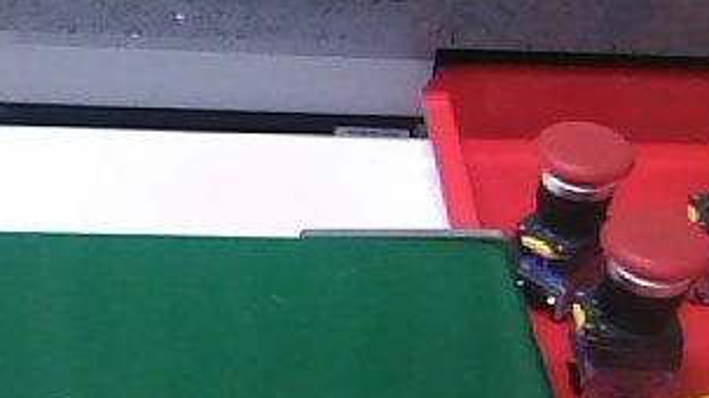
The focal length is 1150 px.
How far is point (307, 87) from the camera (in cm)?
58.8
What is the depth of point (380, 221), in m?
0.540
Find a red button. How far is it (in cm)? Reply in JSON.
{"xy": [583, 153], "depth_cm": 44.7}
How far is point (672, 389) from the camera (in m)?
0.431
